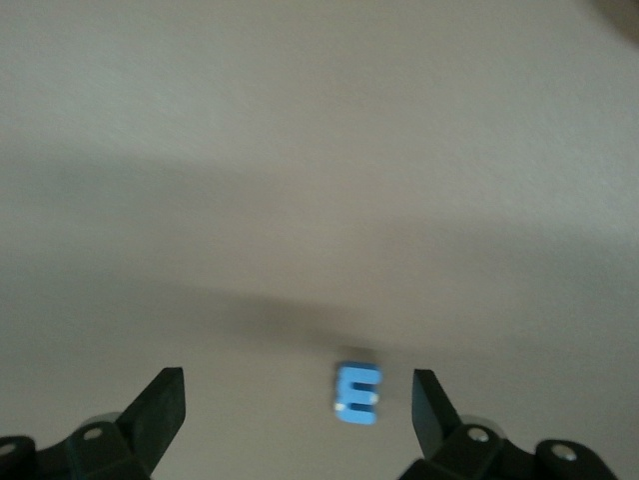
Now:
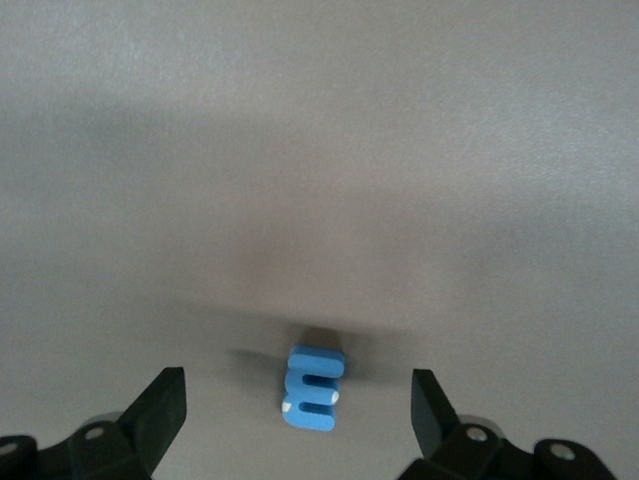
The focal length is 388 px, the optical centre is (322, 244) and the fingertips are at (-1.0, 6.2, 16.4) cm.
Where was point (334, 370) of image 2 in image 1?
[374, 378]
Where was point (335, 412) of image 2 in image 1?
[376, 409]
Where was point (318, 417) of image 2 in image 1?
[362, 414]
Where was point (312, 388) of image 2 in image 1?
[358, 392]
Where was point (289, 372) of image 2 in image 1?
[339, 380]
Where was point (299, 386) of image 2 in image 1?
[348, 391]
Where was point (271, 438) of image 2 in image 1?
[326, 431]
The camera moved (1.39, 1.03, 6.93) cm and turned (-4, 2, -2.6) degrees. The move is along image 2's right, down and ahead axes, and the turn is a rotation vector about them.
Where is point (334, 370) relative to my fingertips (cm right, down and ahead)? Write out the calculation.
Same point in image 1: (374, 378)
Lens distortion: small
Without the rotation = (374, 378) rotated by (4, -2, 2.6) degrees = (354, 350)
Parallax in x = 354 - 334 = 20 px
Pixels from centre = 354 - 322 = 32 px
Depth = (focal length * move right - pixels from centre * move ahead) / parallax = (388 * 1.39 - 32 * 6.93) / 20 = (539.32 - 221.76) / 20 = 317.56 / 20 = 15.9 cm
Right of the camera = (x - centre x) * depth / focal length = (334 - 322) * 15.9 / 388 = 0.5 cm
Down from the camera = (y - centre y) * depth / focal length = (370 - 244) * 15.9 / 388 = 5.2 cm
From the fingertips = (right, down, depth) - fingertips = (0.5, 5.2, 15.9) - (-1.0, 6.2, 16.4) = (1.5, -1.0, -0.5) cm
Between the fingers? maybe
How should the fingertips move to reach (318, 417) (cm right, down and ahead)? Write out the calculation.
Same point in image 1: (362, 414)
Lens distortion: small
Without the rotation = (362, 414) rotated by (4, -2, 2.6) degrees = (341, 384)
Parallax in y = 384 - 417 = -33 px
Pixels from centre = 384 - 244 = 140 px
Depth = (focal length * move down - pixels from centre * move ahead) / parallax = (388 * 1.03 - 140 * 6.93) / (-33) = (399.64 - 970.2) / (-33) = -570.56 / (-33) = 17.3 cm
Right of the camera = (x - centre x) * depth / focal length = (318 - 322) * 17.3 / 388 = -0.2 cm
Down from the camera = (y - centre y) * depth / focal length = (417 - 244) * 17.3 / 388 = 7.7 cm
From the fingertips = (right, down, depth) - fingertips = (-0.2, 7.7, 17.3) - (-1.0, 6.2, 16.4) = (0.8, 1.5, 0.9) cm
Between the fingers? maybe
